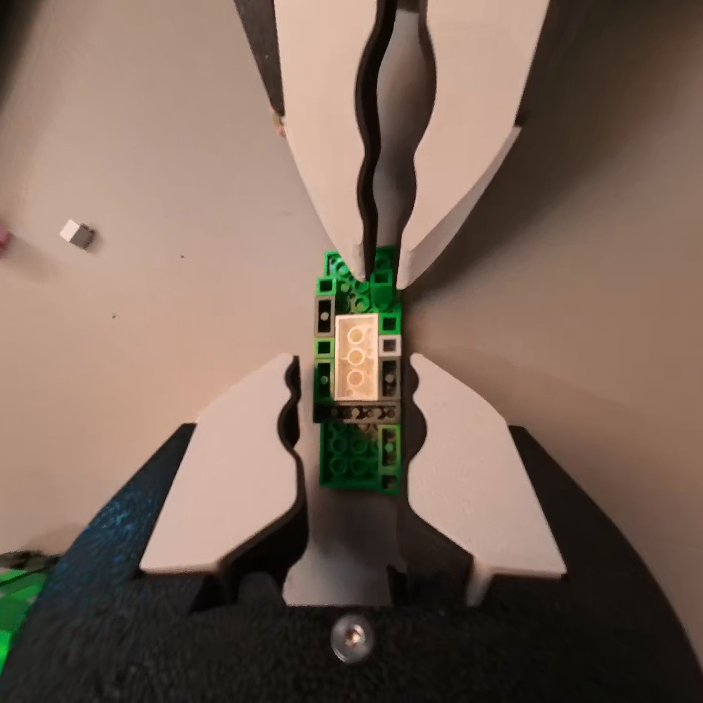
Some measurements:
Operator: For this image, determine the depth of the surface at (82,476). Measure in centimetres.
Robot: 16.3
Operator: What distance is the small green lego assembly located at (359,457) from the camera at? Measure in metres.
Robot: 0.133
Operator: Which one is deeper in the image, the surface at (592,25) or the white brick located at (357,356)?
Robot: surface at (592,25)
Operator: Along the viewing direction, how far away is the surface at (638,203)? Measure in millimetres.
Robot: 145
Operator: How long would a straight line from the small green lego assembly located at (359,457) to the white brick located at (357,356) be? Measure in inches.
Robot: 1.5
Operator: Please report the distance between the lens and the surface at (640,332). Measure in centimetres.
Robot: 13.4
